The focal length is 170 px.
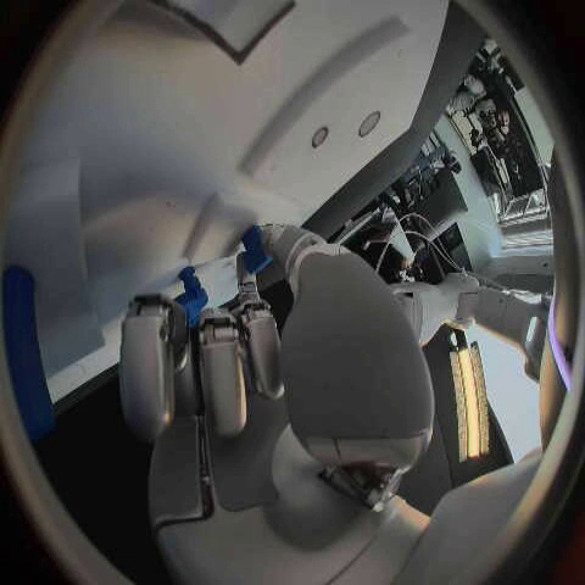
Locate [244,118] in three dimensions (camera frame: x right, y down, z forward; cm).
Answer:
(-1.8, -5.8, 5.4)

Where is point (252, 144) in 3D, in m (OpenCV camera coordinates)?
(-0.017, -0.059, 0.069)

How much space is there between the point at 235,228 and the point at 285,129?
6.8 centimetres

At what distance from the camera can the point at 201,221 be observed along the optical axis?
0.289 feet

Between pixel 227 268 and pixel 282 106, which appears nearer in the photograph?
pixel 282 106

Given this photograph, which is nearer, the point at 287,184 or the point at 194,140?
the point at 194,140

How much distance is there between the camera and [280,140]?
0.227 ft

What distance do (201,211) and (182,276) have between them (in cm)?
5.9

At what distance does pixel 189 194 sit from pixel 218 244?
0.05 metres

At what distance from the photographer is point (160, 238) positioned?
2.92 inches

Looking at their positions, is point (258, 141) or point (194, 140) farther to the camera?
point (258, 141)

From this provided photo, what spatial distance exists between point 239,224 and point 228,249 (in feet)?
0.08

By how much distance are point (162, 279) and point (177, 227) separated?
0.05 meters

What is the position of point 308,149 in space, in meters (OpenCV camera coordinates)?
(0.013, -0.071, 0.088)

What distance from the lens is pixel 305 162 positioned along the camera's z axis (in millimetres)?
98

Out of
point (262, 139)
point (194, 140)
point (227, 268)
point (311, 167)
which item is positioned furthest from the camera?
point (227, 268)

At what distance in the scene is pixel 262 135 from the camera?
67mm

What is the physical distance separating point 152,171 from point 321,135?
0.09 meters

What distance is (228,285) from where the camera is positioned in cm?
24.3

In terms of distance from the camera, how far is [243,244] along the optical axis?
0.14 metres

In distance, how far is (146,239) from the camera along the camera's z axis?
0.07 m

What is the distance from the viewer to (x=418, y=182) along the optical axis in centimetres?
95.0

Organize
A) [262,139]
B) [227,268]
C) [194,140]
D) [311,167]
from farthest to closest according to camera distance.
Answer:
[227,268] → [311,167] → [262,139] → [194,140]
